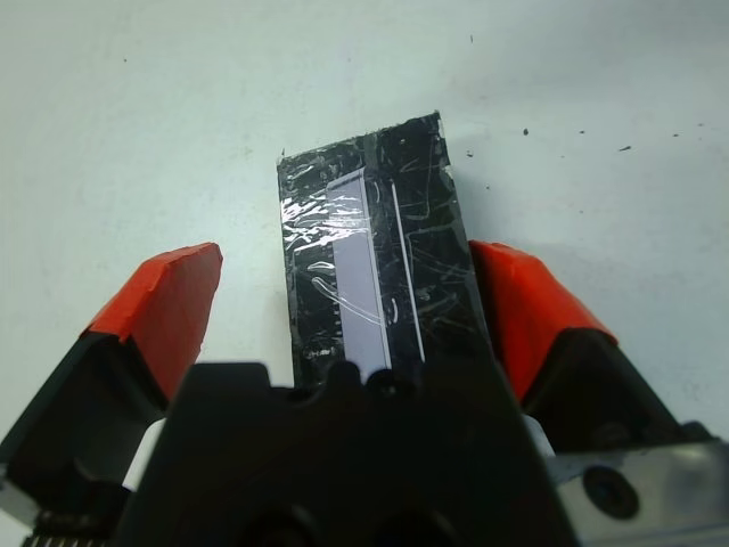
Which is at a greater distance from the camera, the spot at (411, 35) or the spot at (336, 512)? The spot at (411, 35)
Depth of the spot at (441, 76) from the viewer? About 12.7 cm
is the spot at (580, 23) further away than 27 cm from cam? No
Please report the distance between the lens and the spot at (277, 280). About 12.6 cm
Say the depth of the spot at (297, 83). About 14.3 cm
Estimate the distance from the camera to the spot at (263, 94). About 14.6 cm
